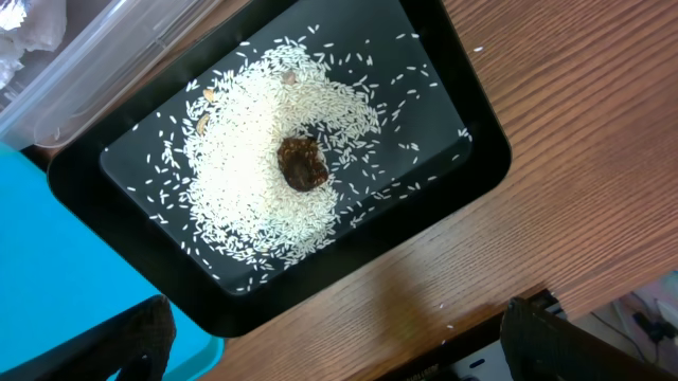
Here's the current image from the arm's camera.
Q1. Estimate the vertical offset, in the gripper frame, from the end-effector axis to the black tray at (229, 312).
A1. Down: 153 millimetres

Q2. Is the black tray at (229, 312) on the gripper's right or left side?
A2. Left

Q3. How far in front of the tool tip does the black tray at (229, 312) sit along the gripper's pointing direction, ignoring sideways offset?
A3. 157 millimetres

